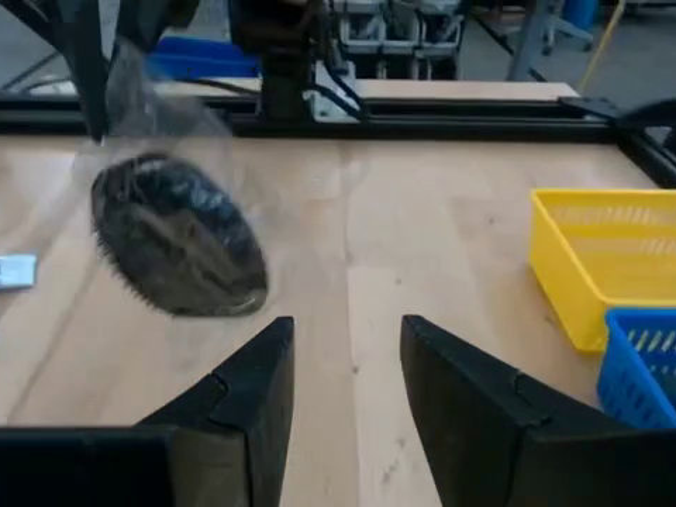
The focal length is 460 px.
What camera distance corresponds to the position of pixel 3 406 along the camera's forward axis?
0.240 m

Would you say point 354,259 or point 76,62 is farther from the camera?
point 354,259

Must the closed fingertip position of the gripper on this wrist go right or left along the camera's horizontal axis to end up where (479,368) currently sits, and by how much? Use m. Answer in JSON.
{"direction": "right", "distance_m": 0.022}

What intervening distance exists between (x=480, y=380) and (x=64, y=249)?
36.2 cm

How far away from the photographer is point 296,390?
262 millimetres

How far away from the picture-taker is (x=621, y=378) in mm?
235

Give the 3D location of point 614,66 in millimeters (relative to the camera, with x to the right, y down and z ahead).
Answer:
(1887, -1281, 3259)

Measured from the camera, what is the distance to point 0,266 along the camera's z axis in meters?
0.310

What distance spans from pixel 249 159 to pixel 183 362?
25.1cm

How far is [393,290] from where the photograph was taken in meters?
0.327

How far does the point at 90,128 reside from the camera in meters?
0.152

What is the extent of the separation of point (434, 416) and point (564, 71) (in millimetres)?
3648

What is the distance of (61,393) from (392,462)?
189 mm

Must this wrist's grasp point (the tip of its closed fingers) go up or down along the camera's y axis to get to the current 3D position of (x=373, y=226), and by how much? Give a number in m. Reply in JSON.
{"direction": "up", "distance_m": 0.042}

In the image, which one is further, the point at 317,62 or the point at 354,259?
the point at 317,62

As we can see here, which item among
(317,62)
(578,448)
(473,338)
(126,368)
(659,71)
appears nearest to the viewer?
(578,448)

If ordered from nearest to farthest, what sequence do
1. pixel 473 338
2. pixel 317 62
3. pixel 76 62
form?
pixel 76 62, pixel 473 338, pixel 317 62

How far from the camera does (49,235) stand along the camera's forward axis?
13.92 inches

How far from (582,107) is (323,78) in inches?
11.59

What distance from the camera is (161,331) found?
0.943 feet

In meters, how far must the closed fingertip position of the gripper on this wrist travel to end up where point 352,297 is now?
0.211

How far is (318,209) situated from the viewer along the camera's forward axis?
40.1cm

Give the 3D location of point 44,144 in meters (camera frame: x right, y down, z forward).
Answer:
(-0.321, -0.119, 0.470)

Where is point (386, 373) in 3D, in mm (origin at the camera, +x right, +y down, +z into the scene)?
(28, 72, 274)

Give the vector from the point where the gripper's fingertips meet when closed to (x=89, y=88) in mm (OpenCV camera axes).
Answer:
(-88, -77, 41)

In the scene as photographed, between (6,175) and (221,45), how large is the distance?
1.944 m

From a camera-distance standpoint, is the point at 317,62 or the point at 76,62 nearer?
the point at 76,62
